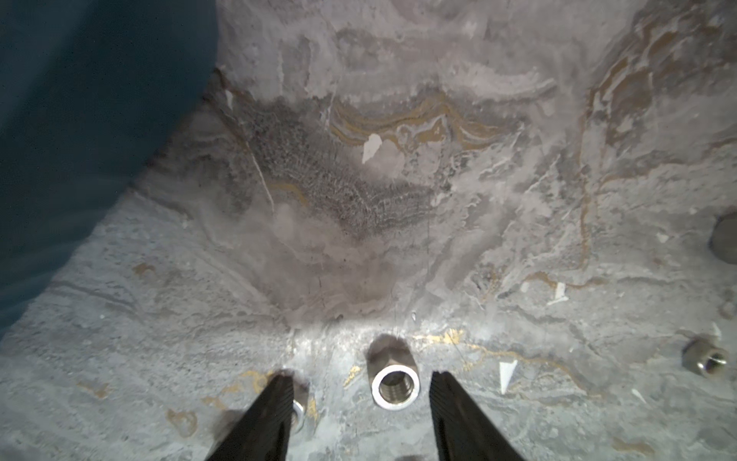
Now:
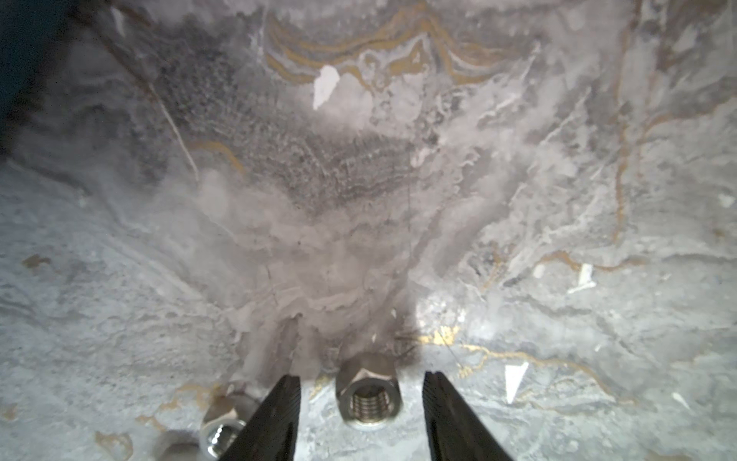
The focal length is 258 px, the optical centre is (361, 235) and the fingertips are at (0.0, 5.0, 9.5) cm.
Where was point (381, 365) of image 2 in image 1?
[404, 358]
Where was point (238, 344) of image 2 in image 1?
[291, 338]
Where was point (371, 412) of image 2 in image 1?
[393, 398]
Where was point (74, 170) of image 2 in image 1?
[182, 201]
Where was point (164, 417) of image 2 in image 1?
[226, 398]
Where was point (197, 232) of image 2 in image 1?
[268, 250]
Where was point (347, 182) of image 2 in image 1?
[383, 216]
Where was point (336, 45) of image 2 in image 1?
[381, 120]
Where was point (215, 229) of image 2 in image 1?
[283, 248]
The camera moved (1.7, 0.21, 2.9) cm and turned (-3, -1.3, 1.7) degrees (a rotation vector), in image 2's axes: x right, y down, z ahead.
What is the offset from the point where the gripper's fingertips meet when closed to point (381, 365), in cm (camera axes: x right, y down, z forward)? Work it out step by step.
Match in image 1: (404, 358)
Lens distortion: small
With the camera's turn undone = (404, 358) rotated by (3, 1.3, -1.7) degrees = (412, 341)
Disparity in x = 412 - 381 = 31 px
Pixels from centre = 412 - 361 = 51 px
Depth = (focal length · move right - pixels from centre · move ahead) / disparity = (258 · 1.7 - 51 · 2.9) / 31 = (438.6 - 147.9) / 31 = 290.7 / 31 = 9.4 cm
Right of the camera ≈ 0.7 cm
Down from the camera ≈ 4.4 cm
Offset = (right, down, depth) - fingertips = (0.7, 4.4, 9.4) - (0.0, 5.0, 9.5) = (0.7, -0.6, -0.1) cm
Would closing now pinch that exact spot? yes
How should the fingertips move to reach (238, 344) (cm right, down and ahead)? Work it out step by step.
Match in image 1: (291, 338)
Lens distortion: small
With the camera's turn undone = (291, 338) rotated by (3, 1.3, -1.7) degrees = (301, 324)
Disparity in x = 301 - 238 = 63 px
Pixels from centre = 301 - 361 = -60 px
Depth = (focal length · move right - pixels from centre · move ahead) / disparity = (258 · 1.7 - (-60) · 2.9) / 63 = (438.6 - (-174)) / 63 = 612.6 / 63 = 9.7 cm
Right of the camera ≈ -4.6 cm
Down from the camera ≈ 3.8 cm
Offset = (right, down, depth) - fingertips = (-4.6, 3.8, 9.7) - (0.0, 5.0, 9.5) = (-4.6, -1.2, 0.2) cm
Would closing now pinch that exact spot? maybe
